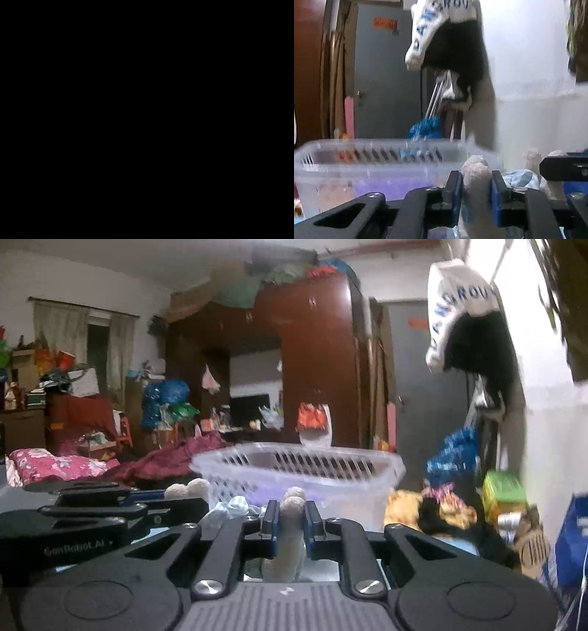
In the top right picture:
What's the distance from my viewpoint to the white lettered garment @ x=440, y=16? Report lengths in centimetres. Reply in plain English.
From the viewpoint of this photo, the white lettered garment @ x=440, y=16 is 131.5 cm away.
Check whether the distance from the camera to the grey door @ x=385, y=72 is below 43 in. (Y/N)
N
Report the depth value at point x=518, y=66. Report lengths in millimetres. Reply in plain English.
The distance between the lens and point x=518, y=66 is 1185 mm.
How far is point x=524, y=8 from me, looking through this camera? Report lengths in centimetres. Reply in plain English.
Measured from the camera, point x=524, y=8 is 111.5 cm away.
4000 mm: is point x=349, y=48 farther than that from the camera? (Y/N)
N
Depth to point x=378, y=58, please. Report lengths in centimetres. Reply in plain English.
The z-distance from the camera to point x=378, y=58 is 264.0 cm.
